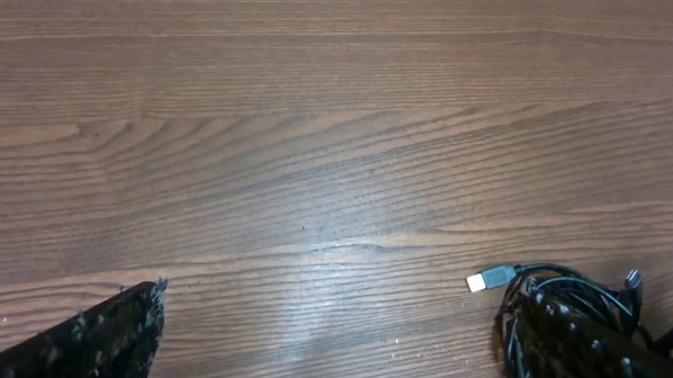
If horizontal pixel positions are counted from the image's left edge, is the plug's value larger or smaller than the gripper's? Larger.
Which half of the photo should I crop off to keep the plug, right or left? Left.
If the gripper must move away from the coil, should it shift right or left in this view? Left.
From the camera's view, which side of the gripper, right or left, is the same side the coil is on? Right.
